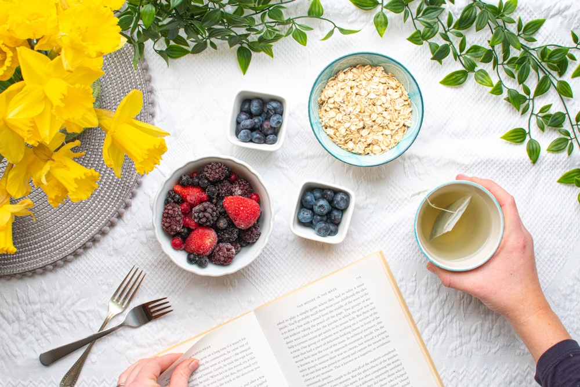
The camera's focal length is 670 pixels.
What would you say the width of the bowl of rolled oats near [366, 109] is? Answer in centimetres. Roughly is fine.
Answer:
14 cm
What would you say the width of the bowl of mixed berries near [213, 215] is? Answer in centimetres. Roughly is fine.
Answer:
14 cm
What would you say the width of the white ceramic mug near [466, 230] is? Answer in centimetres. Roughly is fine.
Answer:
10 cm
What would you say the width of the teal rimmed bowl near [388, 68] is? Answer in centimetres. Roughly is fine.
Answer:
13 cm
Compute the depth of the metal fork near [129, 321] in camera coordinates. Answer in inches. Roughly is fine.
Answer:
32 in
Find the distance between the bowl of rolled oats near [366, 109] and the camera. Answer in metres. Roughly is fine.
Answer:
0.79 m
